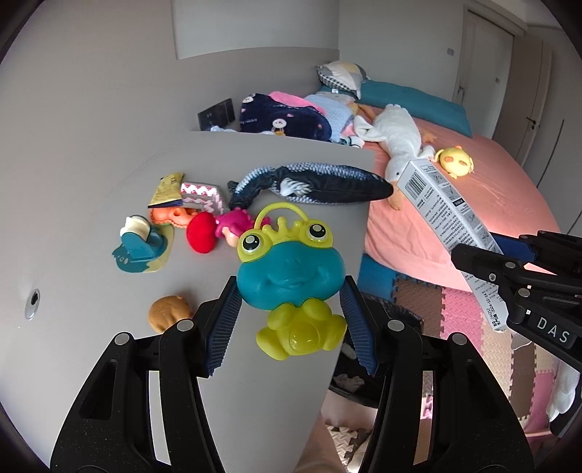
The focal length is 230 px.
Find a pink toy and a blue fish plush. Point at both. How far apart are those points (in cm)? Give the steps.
Pink toy: at (233, 226), depth ≈ 23.4 cm
Blue fish plush: at (313, 182), depth ≈ 25.2 cm
Gap in the image plane ≈ 10.0 cm
Depth gap = 25.2 − 23.4 = 1.8 cm
Distance = √(gap in the image plane² + depth gap²) = √(10.0² + 1.8²) = 10.2 cm
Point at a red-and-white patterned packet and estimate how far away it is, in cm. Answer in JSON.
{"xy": [202, 195], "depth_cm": 29.3}
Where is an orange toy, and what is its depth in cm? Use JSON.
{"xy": [171, 217], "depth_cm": 27.0}
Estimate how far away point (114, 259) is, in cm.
24.6
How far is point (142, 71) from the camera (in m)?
0.320
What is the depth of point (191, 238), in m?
0.241
